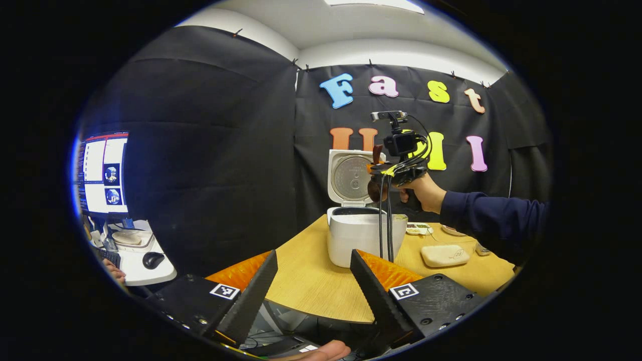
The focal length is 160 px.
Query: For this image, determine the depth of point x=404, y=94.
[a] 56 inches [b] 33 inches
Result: b
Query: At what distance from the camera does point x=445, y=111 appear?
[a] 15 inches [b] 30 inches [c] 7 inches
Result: b
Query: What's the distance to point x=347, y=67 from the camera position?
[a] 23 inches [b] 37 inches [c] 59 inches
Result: b
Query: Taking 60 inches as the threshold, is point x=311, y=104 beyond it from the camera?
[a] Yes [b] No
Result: b
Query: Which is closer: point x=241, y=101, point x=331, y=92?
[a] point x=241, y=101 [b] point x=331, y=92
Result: a
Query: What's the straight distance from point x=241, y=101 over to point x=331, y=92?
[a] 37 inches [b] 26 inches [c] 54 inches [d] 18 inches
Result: b
